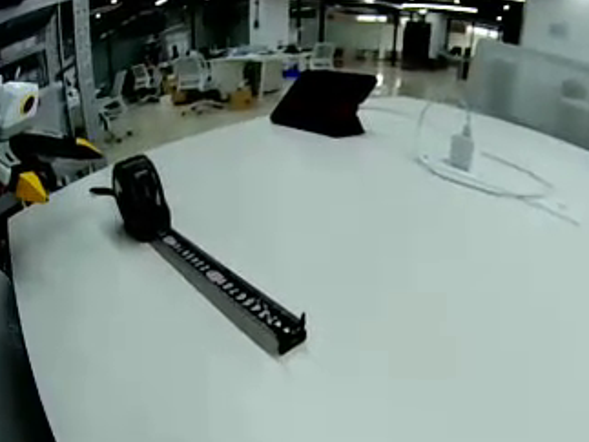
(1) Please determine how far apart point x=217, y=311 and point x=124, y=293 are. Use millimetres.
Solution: Just about 102 mm.
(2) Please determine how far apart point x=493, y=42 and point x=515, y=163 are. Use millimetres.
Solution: Just about 776 mm.
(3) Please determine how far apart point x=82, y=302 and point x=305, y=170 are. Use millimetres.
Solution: Just about 346 mm.
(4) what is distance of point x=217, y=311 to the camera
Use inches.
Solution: The camera is 11.8 in from point x=217, y=311.
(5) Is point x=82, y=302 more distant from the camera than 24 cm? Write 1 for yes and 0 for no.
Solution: 1
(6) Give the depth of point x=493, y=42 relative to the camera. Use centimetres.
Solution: Estimated at 112.3 cm.
